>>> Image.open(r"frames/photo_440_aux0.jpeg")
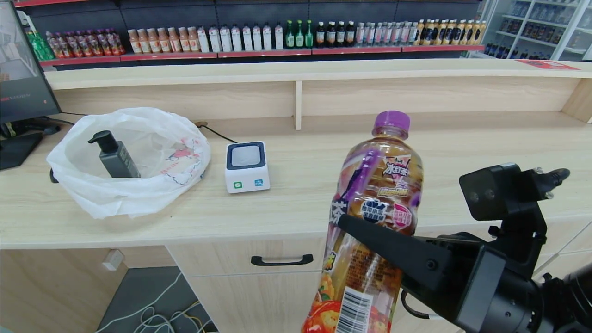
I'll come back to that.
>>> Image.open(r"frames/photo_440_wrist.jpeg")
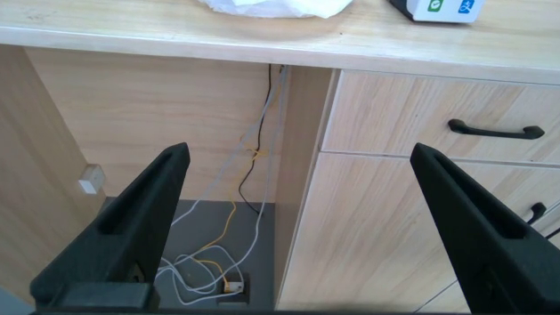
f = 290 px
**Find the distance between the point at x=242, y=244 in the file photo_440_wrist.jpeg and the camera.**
approx. 1135 mm

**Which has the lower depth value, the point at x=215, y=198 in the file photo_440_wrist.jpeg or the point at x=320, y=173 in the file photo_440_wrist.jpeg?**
the point at x=320, y=173 in the file photo_440_wrist.jpeg

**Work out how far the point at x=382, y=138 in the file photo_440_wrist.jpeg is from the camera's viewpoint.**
approx. 397 mm

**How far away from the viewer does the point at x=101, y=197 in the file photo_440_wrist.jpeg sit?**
approx. 1180 mm

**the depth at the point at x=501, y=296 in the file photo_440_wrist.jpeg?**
approx. 78 mm

